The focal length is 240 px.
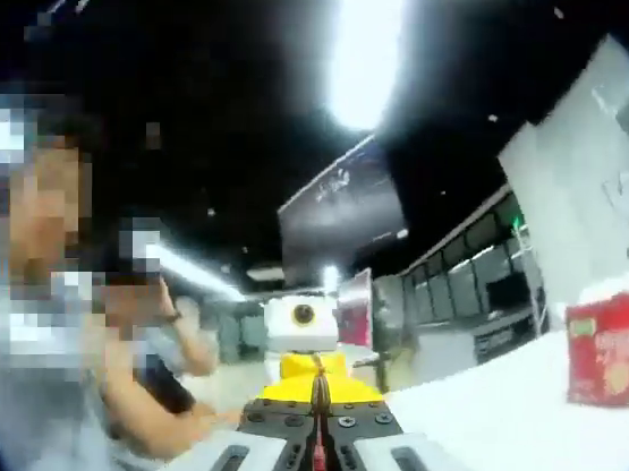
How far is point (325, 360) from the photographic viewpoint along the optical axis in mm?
132

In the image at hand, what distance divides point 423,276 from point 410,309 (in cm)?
78.9

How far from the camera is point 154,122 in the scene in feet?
5.26

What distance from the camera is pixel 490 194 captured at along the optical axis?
2.83m

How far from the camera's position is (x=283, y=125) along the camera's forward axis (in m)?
1.93

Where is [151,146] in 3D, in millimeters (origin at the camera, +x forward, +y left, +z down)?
(1818, 1575, -916)

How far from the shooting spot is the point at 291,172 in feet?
8.21

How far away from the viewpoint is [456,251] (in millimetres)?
4043

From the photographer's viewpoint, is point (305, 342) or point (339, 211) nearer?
point (305, 342)

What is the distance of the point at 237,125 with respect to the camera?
1861 millimetres

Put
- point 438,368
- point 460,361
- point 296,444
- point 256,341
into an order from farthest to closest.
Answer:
1. point 256,341
2. point 438,368
3. point 460,361
4. point 296,444

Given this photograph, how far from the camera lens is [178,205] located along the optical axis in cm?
272.0

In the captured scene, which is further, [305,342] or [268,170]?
[268,170]

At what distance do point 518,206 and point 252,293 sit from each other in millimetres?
5063

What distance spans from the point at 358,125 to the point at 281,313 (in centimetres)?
206.5

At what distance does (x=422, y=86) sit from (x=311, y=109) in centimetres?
93.8

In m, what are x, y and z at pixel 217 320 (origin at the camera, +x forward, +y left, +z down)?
(4.436, 2.038, 1.727)

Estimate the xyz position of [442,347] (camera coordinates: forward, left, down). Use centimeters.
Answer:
(197.4, -130.2, 109.9)

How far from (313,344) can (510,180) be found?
289.3 centimetres

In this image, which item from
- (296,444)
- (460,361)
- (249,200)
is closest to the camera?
(296,444)

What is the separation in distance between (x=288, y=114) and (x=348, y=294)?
165.0cm

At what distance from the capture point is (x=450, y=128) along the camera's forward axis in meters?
1.89

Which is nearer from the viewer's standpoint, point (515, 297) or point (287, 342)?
point (287, 342)
